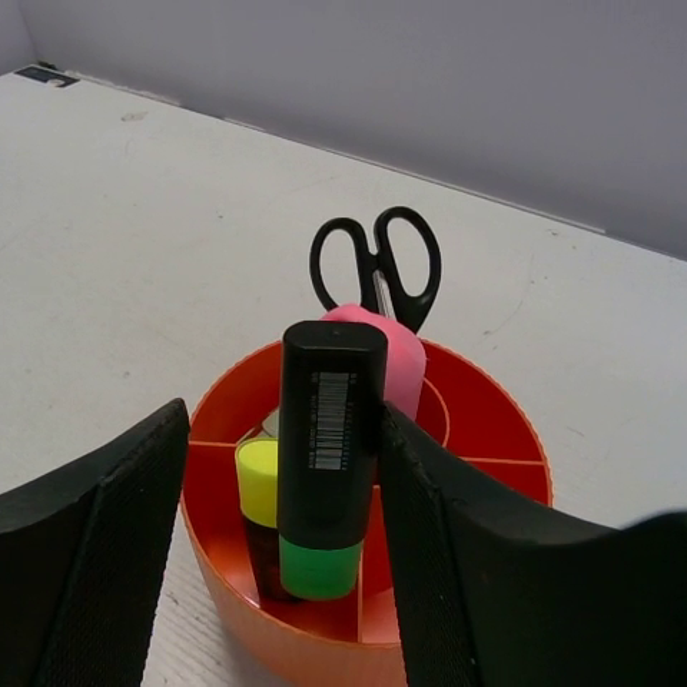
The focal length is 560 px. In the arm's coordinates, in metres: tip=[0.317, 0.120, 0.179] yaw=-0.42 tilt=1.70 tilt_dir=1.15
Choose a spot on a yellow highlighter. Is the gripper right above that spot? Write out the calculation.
Yellow highlighter: at (258, 480)
Where the gripper would land: (280, 414)
Error right in the picture ≈ -0.007 m
Error up in the picture ≈ 0.001 m
Picture right, in the arm's axes = (cos(yaw), sin(yaw)) = (cos(-0.42), sin(-0.42)) = (0.913, -0.408)
Picture up, in the arm's axes = (-sin(yaw), cos(yaw)) = (0.408, 0.913)
Move = error right × picture right + error up × picture up = -0.007 × (0.913, -0.408) + 0.001 × (0.408, 0.913) = (-0.006, 0.004) m
New position = tip + move = (0.317, 0.120) + (-0.006, 0.004) = (0.311, 0.124) m
Distance to move = √((-0.006)² + 0.004²) = 0.007 m
Lined up (within 0.02 m)? 0.007 < 0.02, so yes
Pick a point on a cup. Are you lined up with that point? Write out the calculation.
Cup: at (475, 430)
Where the gripper would land: (280, 414)
Error right in the picture ≈ 0.088 m
Error up in the picture ≈ 0.073 m, ignoring height (the point only appears below the landing spot because of the viewpoint)
Picture right, in the arm's axes = (cos(yaw), sin(yaw)) = (cos(-0.42), sin(-0.42)) = (0.913, -0.408)
Picture up, in the arm's axes = (-sin(yaw), cos(yaw)) = (0.408, 0.913)
Move = error right × picture right + error up × picture up = 0.088 × (0.913, -0.408) + 0.073 × (0.408, 0.913) = (0.110, 0.031) m
New position = tip + move = (0.317, 0.120) + (0.110, 0.031) = (0.427, 0.151) m
Distance to move = √(0.110² + 0.031²) = 0.114 m
Lined up (within 0.02 m)? 0.114 ≥ 0.02, so no
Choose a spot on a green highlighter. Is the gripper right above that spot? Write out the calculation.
Green highlighter: at (329, 458)
Where the gripper would land: (280, 414)
Error right in the picture ≈ 0.013 m
Error up in the picture ≈ -0.013 m
Picture right, in the arm's axes = (cos(yaw), sin(yaw)) = (cos(-0.42), sin(-0.42)) = (0.913, -0.408)
Picture up, in the arm's axes = (-sin(yaw), cos(yaw)) = (0.408, 0.913)
Move = error right × picture right + error up × picture up = 0.013 × (0.913, -0.408) + (-0.013) × (0.408, 0.913) = (0.007, -0.017) m
New position = tip + move = (0.317, 0.120) + (0.007, -0.017) = (0.324, 0.103) m
Distance to move = √(0.007² + (-0.017)²) = 0.018 m
Lined up (within 0.02 m)? 0.018 < 0.02, so yes
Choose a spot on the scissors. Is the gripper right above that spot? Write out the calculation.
Scissors: at (377, 258)
Where the gripper would land: (280, 414)
Error right in the picture ≈ 0.041 m
Error up in the picture ≈ 0.130 m
Picture right, in the arm's axes = (cos(yaw), sin(yaw)) = (cos(-0.42), sin(-0.42)) = (0.913, -0.408)
Picture up, in the arm's axes = (-sin(yaw), cos(yaw)) = (0.408, 0.913)
Move = error right × picture right + error up × picture up = 0.041 × (0.913, -0.408) + 0.130 × (0.408, 0.913) = (0.090, 0.102) m
New position = tip + move = (0.317, 0.120) + (0.090, 0.102) = (0.407, 0.222) m
Distance to move = √(0.090² + 0.102²) = 0.136 m
Lined up (within 0.02 m)? 0.136 ≥ 0.02, so no
